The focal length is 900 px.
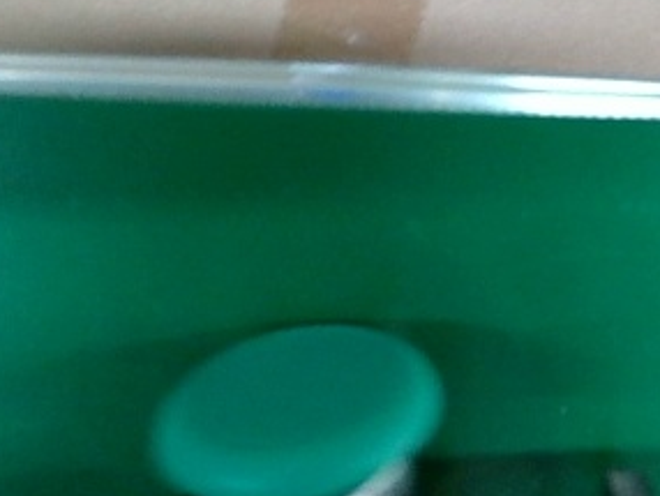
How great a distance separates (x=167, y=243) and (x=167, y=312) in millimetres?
11

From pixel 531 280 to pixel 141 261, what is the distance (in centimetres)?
5.9

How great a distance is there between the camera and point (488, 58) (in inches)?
7.71

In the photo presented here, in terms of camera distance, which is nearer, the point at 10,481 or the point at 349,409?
the point at 349,409

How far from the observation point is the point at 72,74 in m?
0.134

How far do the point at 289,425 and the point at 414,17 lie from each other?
0.104 m

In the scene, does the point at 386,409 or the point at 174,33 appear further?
the point at 174,33

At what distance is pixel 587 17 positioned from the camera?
0.191m

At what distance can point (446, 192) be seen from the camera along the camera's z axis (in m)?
0.134

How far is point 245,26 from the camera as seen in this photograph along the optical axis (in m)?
0.197

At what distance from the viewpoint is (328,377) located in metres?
0.132

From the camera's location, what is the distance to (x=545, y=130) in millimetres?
130

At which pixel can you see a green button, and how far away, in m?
[298, 439], 0.123 m

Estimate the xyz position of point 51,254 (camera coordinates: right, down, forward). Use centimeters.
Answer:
(-4.0, 0.1, 14.0)

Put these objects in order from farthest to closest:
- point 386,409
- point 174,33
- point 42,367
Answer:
point 174,33 > point 42,367 > point 386,409

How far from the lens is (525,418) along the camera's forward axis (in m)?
0.146

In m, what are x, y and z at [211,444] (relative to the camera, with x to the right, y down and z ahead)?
(-0.015, 0.026, 0.126)

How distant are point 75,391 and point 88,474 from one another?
0.015m
